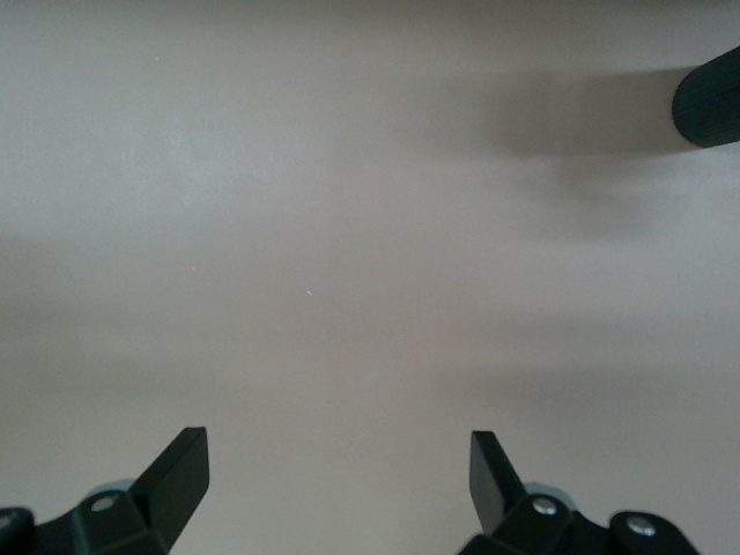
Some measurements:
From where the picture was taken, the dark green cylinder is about 0.468m away.
